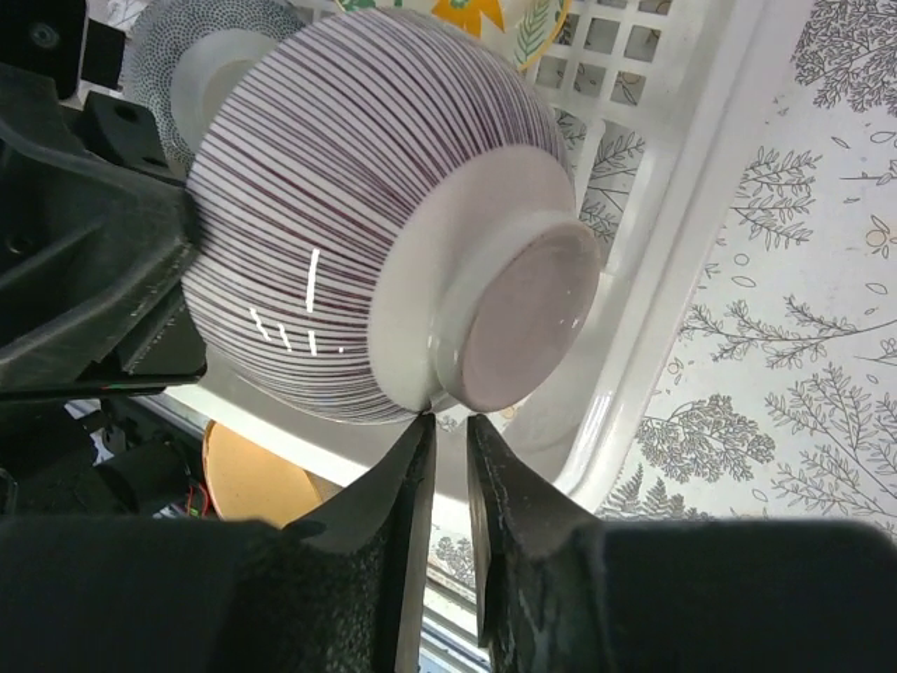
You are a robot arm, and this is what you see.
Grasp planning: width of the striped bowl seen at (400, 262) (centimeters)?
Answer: ~10 centimeters.
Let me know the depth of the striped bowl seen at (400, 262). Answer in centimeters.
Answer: ~11 centimeters.
